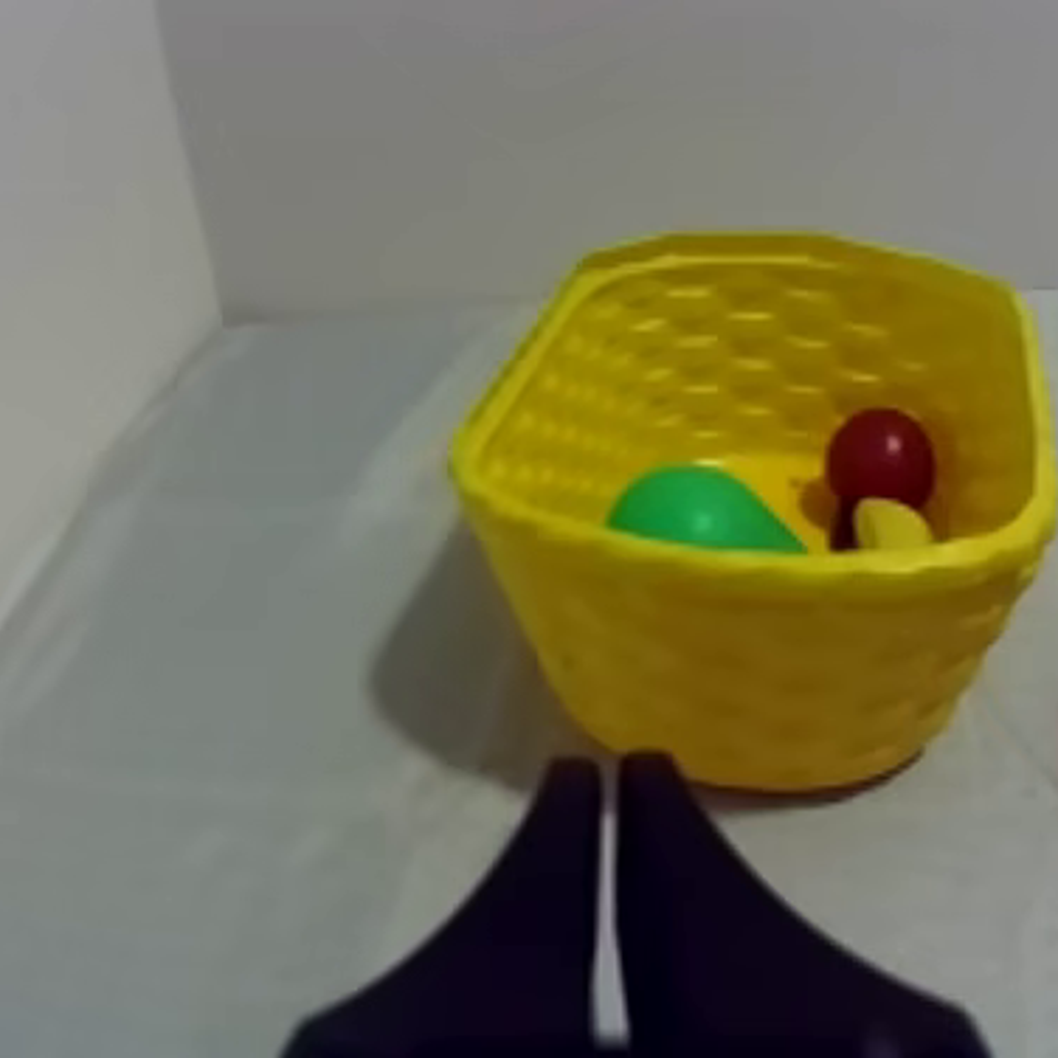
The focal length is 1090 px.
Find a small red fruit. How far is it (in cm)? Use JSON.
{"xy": [879, 454], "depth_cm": 44.8}
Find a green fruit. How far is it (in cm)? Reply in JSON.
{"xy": [699, 513], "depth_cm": 37.7}
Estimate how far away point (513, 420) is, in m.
0.381
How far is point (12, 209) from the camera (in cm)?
48.3
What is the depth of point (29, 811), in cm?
38.3
